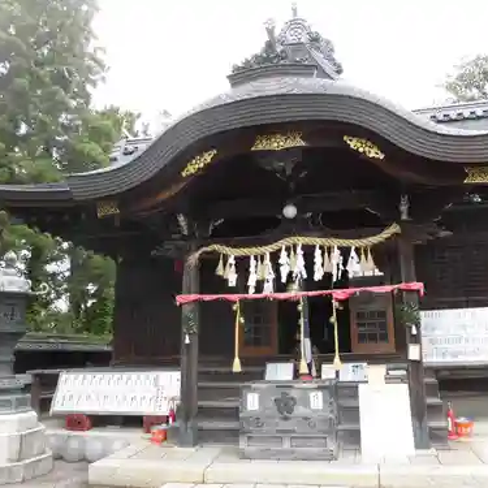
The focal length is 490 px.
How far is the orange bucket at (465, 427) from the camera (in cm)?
694.7
